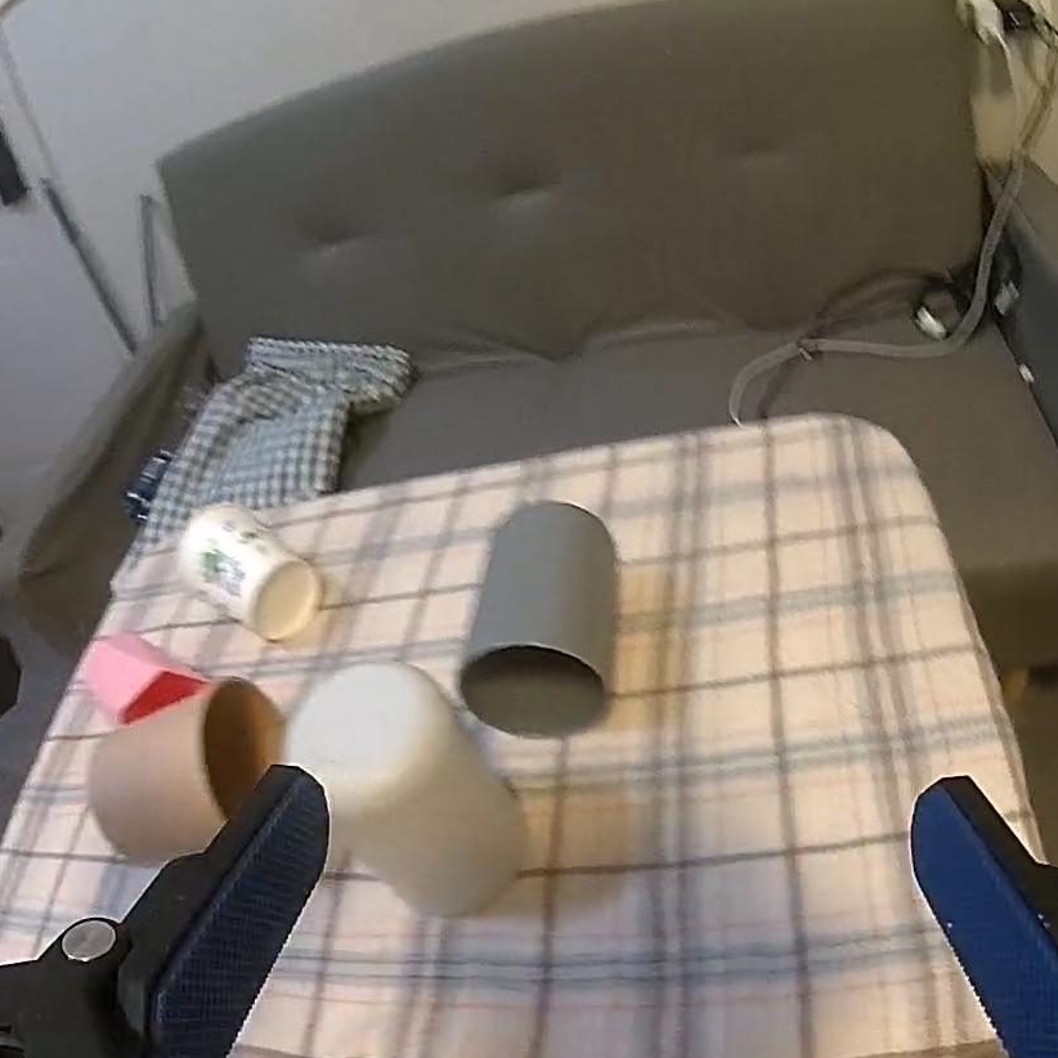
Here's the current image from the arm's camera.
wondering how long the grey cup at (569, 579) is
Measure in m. That's around 0.114 metres.
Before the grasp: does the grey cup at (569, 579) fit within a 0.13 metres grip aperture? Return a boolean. True
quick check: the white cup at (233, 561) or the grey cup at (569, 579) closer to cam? It looks like the grey cup is nearer.
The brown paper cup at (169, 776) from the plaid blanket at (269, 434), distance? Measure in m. Straight line: 0.742 metres.
